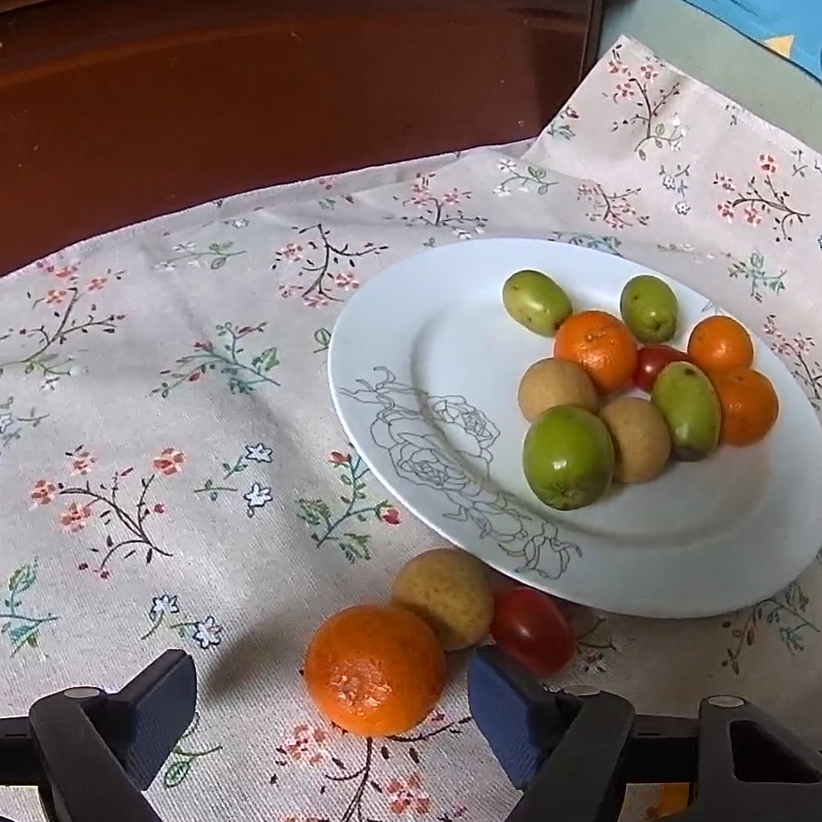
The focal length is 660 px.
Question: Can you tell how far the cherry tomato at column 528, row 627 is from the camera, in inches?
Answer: The camera is 6.6 inches from the cherry tomato at column 528, row 627.

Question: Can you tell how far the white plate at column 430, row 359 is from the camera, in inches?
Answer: The camera is 9.9 inches from the white plate at column 430, row 359.

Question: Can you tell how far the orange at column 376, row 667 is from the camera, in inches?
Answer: The camera is 5.8 inches from the orange at column 376, row 667.

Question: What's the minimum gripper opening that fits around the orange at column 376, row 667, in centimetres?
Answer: Maybe 3.4 centimetres.

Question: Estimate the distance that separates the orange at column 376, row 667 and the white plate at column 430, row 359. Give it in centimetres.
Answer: About 14.0 centimetres apart.

